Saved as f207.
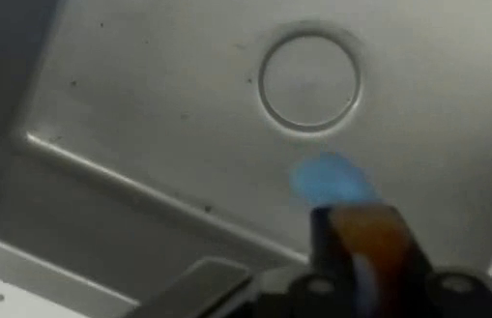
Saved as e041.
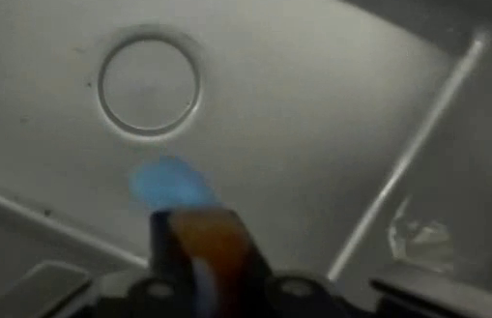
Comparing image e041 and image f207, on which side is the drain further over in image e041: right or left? left
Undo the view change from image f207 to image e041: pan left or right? left
